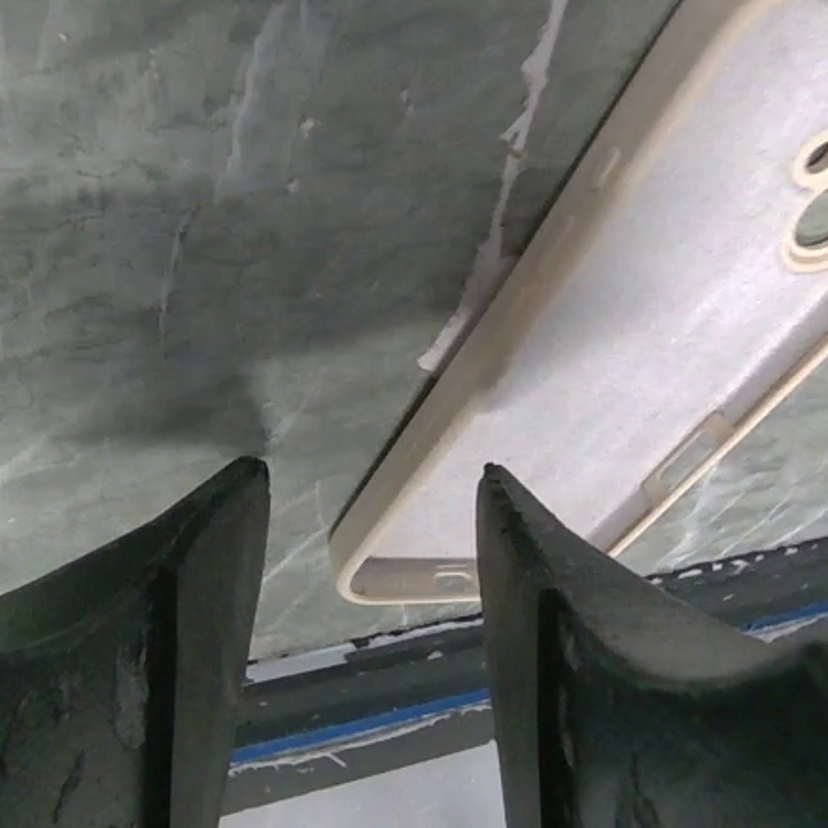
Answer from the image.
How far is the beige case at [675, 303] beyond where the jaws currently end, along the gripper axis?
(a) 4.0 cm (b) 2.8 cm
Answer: (b)
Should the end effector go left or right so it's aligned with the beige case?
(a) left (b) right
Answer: (b)
